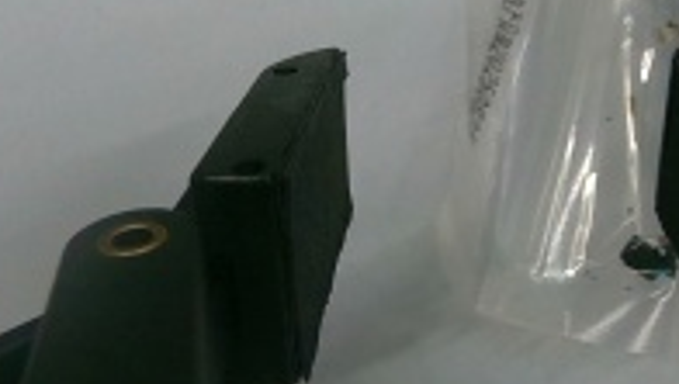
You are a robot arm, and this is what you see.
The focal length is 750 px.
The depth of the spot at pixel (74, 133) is 5.4 inches.
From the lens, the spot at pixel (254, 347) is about 3.3 inches away.
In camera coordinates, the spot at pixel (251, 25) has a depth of 5.9 inches.
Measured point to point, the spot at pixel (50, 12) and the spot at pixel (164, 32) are 0.8 inches apart.
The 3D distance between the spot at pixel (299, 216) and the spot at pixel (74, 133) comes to 2.7 inches.
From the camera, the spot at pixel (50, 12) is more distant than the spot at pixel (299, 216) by 2.5 inches.
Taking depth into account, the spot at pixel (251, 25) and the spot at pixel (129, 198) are 1.6 inches apart.
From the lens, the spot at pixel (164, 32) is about 5.8 inches away.
